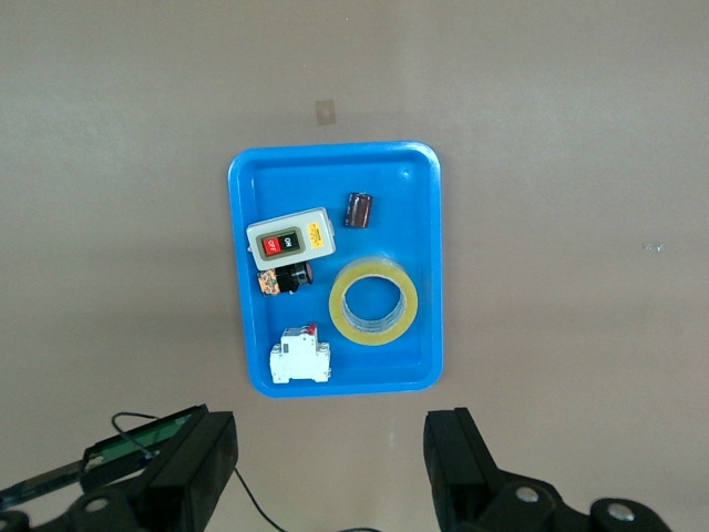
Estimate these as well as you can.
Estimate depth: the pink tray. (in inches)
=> No pink tray in this image.
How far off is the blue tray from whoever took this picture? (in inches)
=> 21.1
